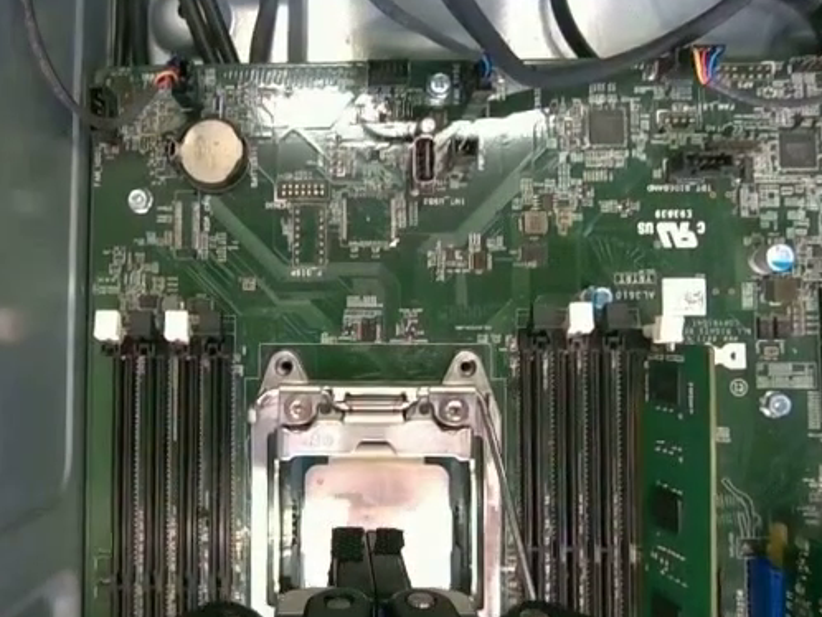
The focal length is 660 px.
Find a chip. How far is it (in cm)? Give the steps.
Position in the image: (796, 146)
Endpoints: (798, 129), (798, 170)
Size in the image = 170 - 129 = 41 px
Actual size ≈ 1.3 cm
Depth = focal length * actual size / size in the image = 660 * 1.3 / 41 = 20.9 cm
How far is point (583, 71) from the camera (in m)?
0.195
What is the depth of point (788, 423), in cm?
19.5
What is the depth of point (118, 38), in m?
0.222
